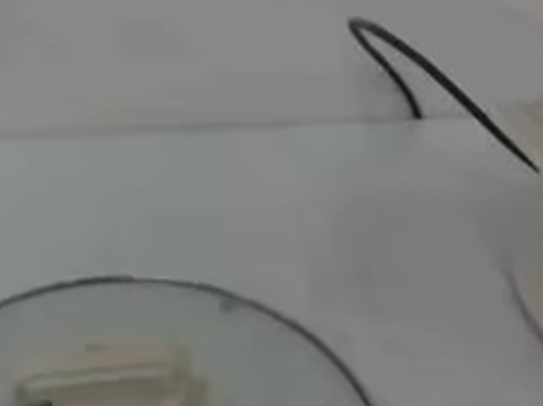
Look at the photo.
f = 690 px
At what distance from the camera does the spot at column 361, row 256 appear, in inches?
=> 19.8 inches
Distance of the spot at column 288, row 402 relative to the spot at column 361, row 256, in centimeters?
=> 16.1 centimeters
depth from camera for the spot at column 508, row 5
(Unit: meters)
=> 0.669 meters
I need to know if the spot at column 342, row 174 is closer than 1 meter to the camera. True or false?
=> True
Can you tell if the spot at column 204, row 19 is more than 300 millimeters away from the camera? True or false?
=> True
